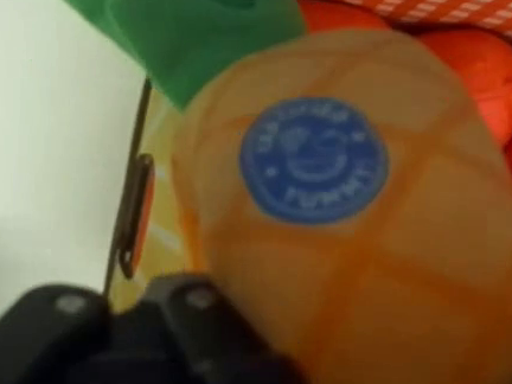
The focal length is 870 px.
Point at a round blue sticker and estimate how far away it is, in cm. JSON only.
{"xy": [312, 146], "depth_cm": 13.1}
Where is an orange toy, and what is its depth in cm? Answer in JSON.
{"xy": [485, 59], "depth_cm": 27.9}
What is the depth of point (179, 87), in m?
0.163
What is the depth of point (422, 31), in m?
0.297
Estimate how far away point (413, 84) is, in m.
0.137
